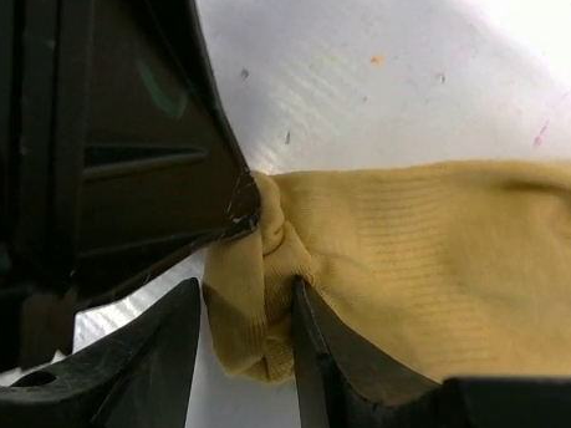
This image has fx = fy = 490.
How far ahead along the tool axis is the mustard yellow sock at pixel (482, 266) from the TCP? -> 5 millimetres
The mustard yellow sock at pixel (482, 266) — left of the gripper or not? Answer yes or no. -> no
